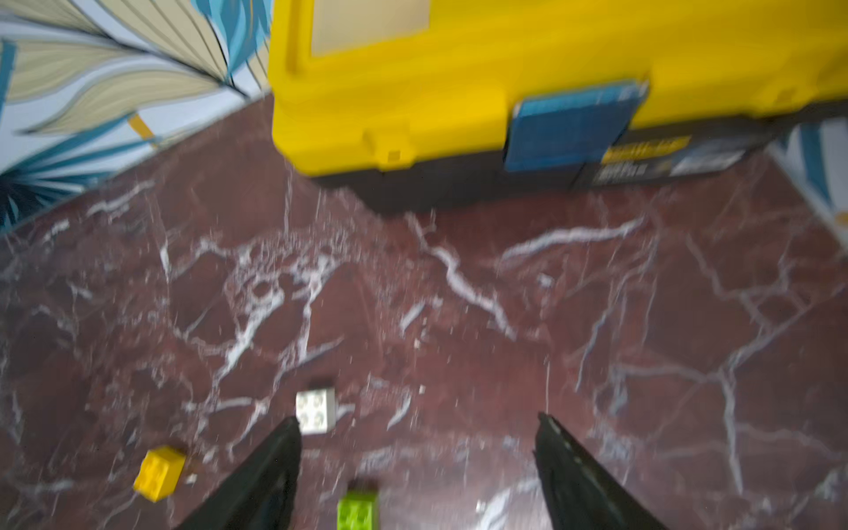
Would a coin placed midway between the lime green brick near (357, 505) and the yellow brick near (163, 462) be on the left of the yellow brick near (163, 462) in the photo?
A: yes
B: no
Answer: B: no
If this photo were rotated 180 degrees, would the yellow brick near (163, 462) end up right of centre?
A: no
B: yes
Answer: B: yes
